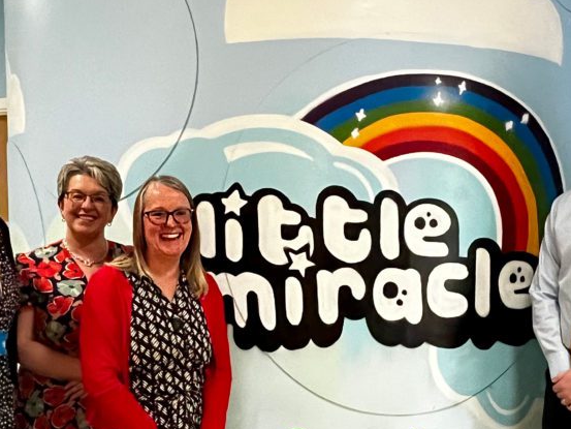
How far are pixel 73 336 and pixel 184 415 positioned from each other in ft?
1.23

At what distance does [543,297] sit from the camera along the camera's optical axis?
7.25 ft

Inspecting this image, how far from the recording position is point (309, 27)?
2334 millimetres

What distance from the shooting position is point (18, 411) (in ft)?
6.84

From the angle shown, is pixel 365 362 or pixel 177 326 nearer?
pixel 177 326

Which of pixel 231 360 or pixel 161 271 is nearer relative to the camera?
pixel 161 271

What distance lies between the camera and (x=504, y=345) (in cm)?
242

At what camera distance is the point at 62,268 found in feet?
6.82

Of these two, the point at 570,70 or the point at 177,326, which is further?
the point at 570,70

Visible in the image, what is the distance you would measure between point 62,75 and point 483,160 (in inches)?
55.5

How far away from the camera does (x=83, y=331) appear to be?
6.28 ft

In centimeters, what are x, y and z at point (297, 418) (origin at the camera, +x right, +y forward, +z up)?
(4, 234, -65)

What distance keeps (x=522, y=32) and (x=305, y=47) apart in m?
0.73

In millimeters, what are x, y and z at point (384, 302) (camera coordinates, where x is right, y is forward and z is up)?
(313, 2324, -277)

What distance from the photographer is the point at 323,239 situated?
2313mm

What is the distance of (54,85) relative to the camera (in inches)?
102

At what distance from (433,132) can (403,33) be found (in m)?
0.32

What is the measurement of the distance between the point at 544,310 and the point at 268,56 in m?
1.15

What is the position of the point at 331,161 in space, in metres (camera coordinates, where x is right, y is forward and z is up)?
(0.15, 2.32, 0.16)

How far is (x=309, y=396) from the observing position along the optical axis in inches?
91.7

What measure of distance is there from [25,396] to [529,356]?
1590mm
